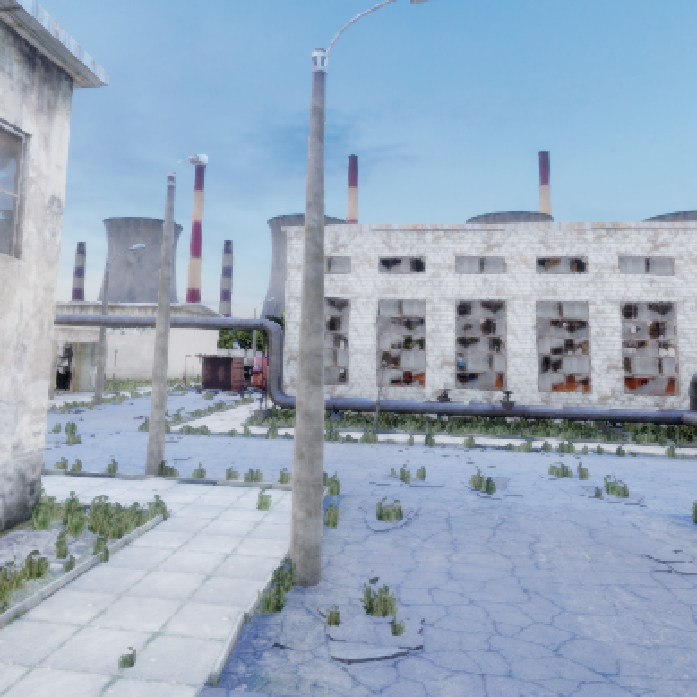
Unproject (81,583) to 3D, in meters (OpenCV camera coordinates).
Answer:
(-4.17, 3.59, 9.19)

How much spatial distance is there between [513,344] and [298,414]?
25.8 meters

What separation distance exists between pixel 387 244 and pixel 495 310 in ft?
64.0

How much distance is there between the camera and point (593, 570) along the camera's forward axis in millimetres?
10706

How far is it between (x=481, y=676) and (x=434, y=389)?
88.0ft

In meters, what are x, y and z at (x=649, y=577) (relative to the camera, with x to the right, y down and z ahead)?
(5.07, 3.81, 10.48)

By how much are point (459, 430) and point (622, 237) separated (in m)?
15.2

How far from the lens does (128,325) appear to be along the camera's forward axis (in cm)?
3121

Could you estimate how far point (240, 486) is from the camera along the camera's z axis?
1587 cm

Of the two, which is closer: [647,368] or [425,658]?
[425,658]

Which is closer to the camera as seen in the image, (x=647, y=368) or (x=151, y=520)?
(x=151, y=520)

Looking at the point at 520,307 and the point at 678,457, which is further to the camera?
the point at 520,307

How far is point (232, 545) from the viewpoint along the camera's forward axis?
11205 millimetres

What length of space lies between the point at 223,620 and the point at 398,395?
26.2 meters

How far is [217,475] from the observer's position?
1715 cm

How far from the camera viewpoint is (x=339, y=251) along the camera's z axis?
3436 centimetres

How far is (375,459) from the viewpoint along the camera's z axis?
20.6m

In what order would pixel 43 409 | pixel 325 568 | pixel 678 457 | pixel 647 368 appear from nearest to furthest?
pixel 325 568 → pixel 43 409 → pixel 678 457 → pixel 647 368

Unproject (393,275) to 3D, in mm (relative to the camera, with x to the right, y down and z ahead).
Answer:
(2618, -4501, 33993)

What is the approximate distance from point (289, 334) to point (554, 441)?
52.4 ft

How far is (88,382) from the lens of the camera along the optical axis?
1744 inches

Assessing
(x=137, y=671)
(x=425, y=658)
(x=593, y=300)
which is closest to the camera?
(x=137, y=671)

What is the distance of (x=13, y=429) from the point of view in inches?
453
